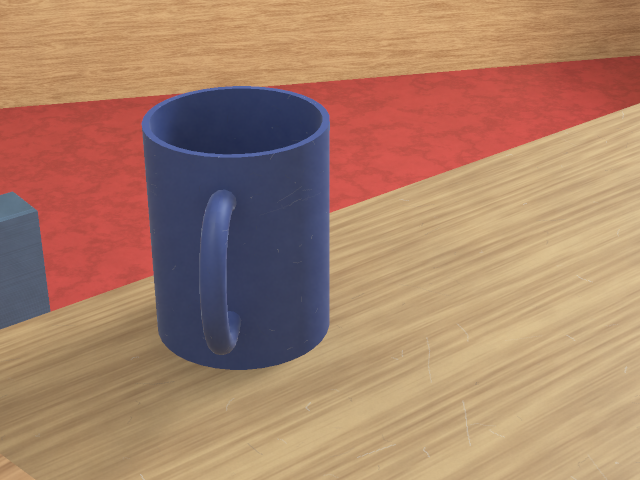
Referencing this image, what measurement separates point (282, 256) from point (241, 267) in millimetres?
17

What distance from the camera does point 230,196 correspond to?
0.45 metres

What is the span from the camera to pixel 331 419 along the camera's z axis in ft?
1.52

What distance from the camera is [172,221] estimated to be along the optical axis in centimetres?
47.1

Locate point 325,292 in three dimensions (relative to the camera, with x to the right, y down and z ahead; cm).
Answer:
(0.2, 2.2, 50.6)

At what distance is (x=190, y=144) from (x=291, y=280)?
0.08 metres

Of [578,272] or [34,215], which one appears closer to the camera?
[578,272]

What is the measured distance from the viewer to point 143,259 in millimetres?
2167

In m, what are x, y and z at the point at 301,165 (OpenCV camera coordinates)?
(-0.007, -0.029, 0.461)

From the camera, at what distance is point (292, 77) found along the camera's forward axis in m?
2.96

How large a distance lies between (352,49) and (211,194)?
2551mm

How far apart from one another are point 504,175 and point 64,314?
0.26m

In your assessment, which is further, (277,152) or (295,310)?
(295,310)

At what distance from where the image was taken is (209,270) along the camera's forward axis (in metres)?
0.43

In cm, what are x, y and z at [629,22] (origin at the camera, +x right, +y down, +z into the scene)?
(81.2, -57.1, 310.2)

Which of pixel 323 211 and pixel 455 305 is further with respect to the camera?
pixel 455 305

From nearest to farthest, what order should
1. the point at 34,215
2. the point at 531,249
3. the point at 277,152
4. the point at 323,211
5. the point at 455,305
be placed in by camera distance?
the point at 277,152, the point at 323,211, the point at 455,305, the point at 531,249, the point at 34,215

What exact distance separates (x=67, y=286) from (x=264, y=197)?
5.513 ft

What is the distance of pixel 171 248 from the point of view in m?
0.48

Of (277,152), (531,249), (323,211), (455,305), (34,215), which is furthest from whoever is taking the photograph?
(34,215)

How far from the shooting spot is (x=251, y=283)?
1.556 feet

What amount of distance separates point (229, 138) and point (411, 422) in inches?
5.97

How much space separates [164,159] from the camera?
18.09 inches
